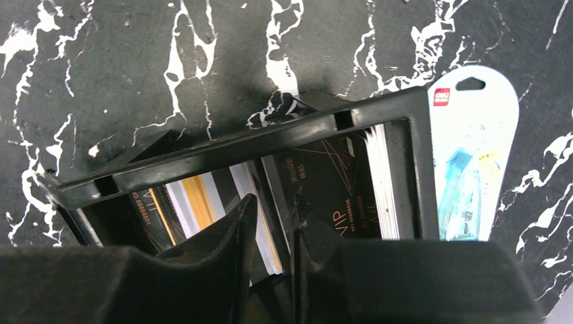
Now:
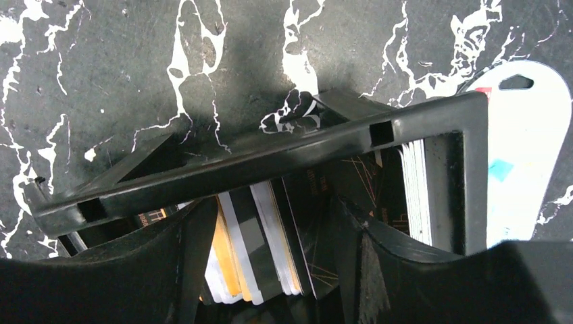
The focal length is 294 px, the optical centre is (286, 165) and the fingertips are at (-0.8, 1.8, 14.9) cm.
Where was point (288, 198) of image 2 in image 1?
[270, 184]
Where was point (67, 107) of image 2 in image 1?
[74, 108]
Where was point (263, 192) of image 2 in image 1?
[245, 180]
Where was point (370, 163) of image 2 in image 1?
[344, 154]
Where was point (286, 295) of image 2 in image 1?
[270, 276]
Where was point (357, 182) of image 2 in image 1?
[333, 170]
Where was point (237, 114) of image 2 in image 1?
[226, 113]
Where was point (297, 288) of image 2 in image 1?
[278, 268]
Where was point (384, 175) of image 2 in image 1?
[357, 165]
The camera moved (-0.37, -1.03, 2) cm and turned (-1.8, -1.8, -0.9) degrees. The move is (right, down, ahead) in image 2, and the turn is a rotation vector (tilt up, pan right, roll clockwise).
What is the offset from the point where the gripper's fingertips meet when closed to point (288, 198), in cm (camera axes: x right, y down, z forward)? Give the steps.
Match in image 1: (270, 184)
Lens distortion: small
Without the rotation = (270, 184) rotated by (1.8, 1.8, 0.9) degrees = (279, 175)
Shift in y = 175 - 198 = -23 px
Pixels from centre = 175 - 165 = 10 px
Depth = (focal length × move down - pixels from centre × move ahead) / shift = (294 × (-1.03) - 10 × 2) / (-23) = (-302.82 - 20) / (-23) = -322.82 / (-23) = 14.0 cm
Right of the camera = (x - centre x) × depth / focal length = (288 - 286) × 14.0 / 294 = 0.1 cm
Down from the camera = (y - centre y) × depth / focal length = (198 - 165) × 14.0 / 294 = 1.6 cm
From the fingertips = (right, down, depth) - fingertips = (0.1, 1.6, 14.0) - (-0.8, 1.8, 14.9) = (0.9, -0.2, -0.9) cm
Would the fingertips close on that exact spot? yes
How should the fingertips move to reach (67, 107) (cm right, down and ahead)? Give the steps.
Match in image 1: (74, 108)
Lens distortion: small
Without the rotation = (74, 108) rotated by (1.8, 1.8, 0.9) degrees = (87, 96)
Shift in x = 87 - 67 = 20 px
Pixels from centre = 87 - 286 = -199 px
Depth = (focal length × move right - pixels from centre × move ahead) / shift = (294 × (-0.37) - (-199) × 2) / 20 = (-108.78 - (-398)) / 20 = 289.22 / 20 = 14.5 cm
Right of the camera ≈ -11.0 cm
Down from the camera ≈ -2.9 cm
From the fingertips = (right, down, depth) - fingertips = (-11.0, -2.9, 14.5) - (-0.8, 1.8, 14.9) = (-10.2, -4.7, -0.4) cm
Would the fingertips close on that exact spot? no
